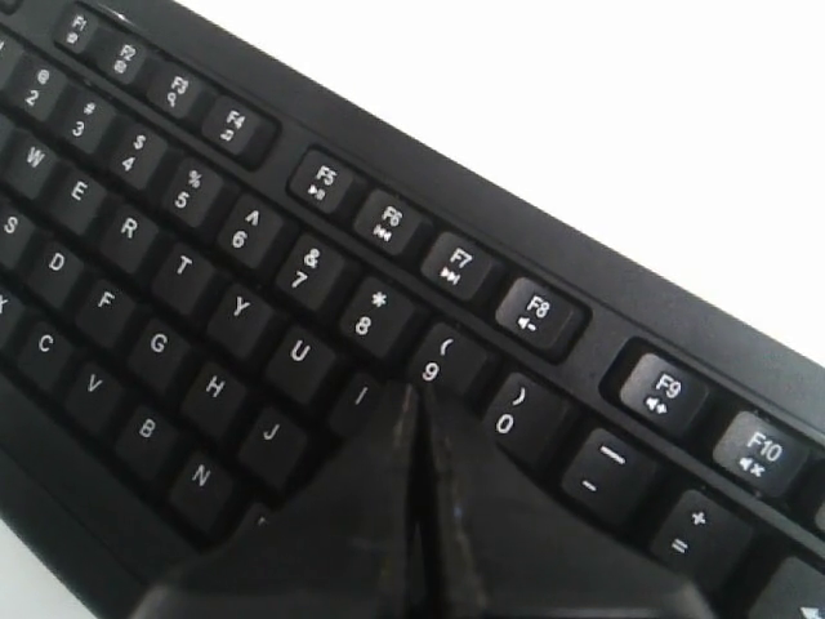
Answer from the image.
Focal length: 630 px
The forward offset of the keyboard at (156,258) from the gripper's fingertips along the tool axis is 2.1 in.
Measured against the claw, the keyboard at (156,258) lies left.
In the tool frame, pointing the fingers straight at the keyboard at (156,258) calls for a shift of 2.6 in left and 0.9 in up.
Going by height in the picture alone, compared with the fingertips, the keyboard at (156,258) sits higher.
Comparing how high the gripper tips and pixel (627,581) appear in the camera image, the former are higher.
